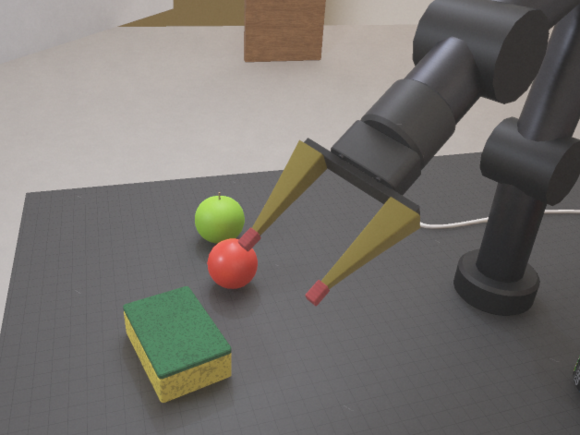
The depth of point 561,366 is 550 millimetres.
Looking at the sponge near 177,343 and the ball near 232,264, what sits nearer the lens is the sponge.
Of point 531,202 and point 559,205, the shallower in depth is point 531,202.
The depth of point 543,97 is 523 millimetres.
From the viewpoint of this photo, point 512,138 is 548 millimetres away.
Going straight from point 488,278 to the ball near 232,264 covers 286 millimetres.
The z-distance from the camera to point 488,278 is 615 millimetres.
